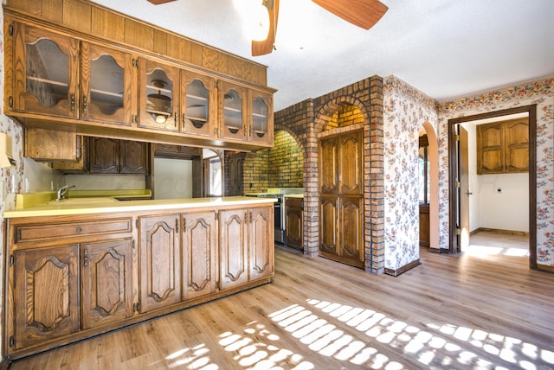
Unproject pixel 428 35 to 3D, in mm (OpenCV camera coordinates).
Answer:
(1304, -1296, 2146)

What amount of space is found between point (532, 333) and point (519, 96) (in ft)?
9.73

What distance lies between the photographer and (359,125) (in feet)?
10.3

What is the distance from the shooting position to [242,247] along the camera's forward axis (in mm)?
2488

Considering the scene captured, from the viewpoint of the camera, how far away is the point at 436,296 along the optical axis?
2.38 m

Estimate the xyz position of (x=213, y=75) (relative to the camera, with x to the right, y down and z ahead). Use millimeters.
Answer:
(-613, -1055, 2396)

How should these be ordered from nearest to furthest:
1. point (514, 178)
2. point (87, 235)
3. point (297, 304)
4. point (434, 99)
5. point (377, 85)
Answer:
point (87, 235), point (297, 304), point (377, 85), point (434, 99), point (514, 178)

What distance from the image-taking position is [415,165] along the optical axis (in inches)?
134

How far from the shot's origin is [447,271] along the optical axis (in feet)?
10.2

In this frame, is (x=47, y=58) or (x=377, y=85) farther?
(x=377, y=85)

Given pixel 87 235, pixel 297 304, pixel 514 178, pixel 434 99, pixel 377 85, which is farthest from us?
pixel 514 178

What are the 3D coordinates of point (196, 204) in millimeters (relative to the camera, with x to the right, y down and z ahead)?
(-706, 170, 2168)

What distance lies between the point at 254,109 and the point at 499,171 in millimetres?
5326

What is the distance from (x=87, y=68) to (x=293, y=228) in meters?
3.29

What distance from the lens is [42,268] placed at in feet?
5.18

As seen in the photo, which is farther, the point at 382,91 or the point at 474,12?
the point at 382,91

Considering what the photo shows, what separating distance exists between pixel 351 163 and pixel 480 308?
1.92 m

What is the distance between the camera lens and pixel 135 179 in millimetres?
5094

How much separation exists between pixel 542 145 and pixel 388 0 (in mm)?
2995

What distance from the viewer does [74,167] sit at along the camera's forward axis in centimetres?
281

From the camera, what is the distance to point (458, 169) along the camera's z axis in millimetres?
3877

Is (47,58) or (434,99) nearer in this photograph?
(47,58)

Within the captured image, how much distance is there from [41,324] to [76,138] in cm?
142
